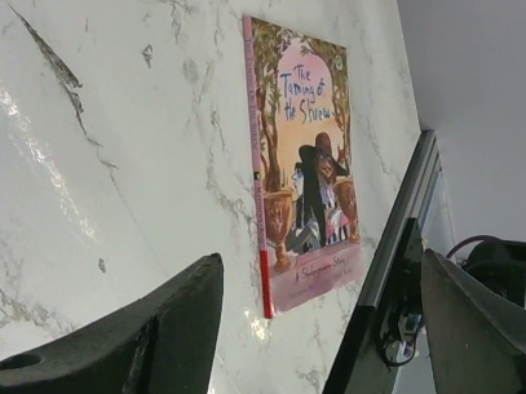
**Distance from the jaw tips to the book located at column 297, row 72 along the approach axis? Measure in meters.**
0.228

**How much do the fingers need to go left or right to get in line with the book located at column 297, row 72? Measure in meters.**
0.019 left

